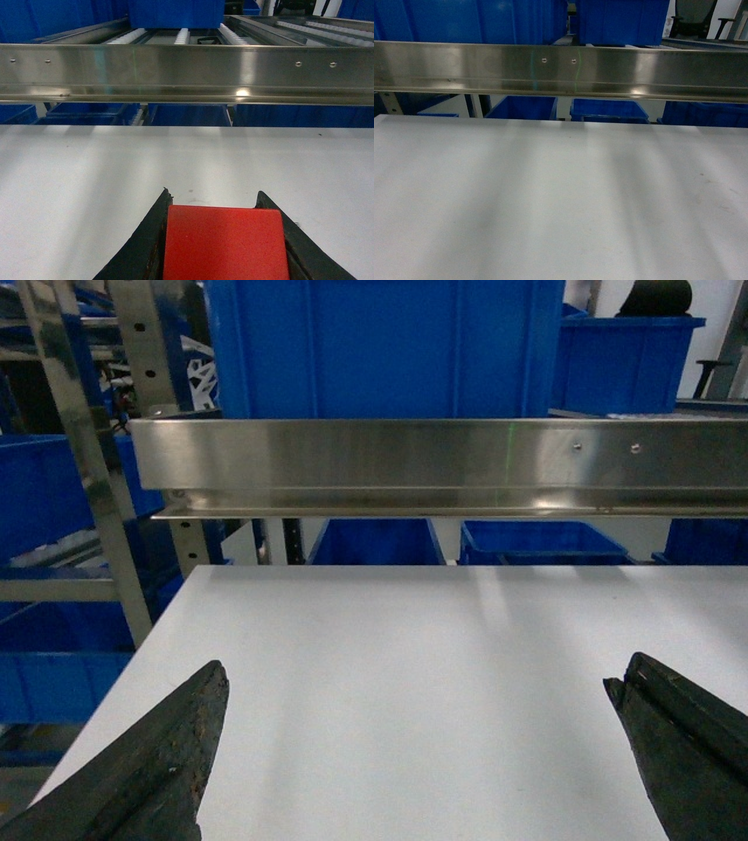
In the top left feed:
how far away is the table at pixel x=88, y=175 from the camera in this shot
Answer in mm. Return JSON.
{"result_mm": 402}
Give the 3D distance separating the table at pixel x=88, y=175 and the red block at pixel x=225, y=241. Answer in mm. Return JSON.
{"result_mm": 385}
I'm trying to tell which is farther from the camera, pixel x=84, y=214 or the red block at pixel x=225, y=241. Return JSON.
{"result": "pixel x=84, y=214"}
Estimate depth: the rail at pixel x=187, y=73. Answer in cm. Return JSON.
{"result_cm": 39.6}
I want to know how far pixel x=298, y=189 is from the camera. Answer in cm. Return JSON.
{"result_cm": 38.5}
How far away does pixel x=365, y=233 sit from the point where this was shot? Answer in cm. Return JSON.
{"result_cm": 32.8}
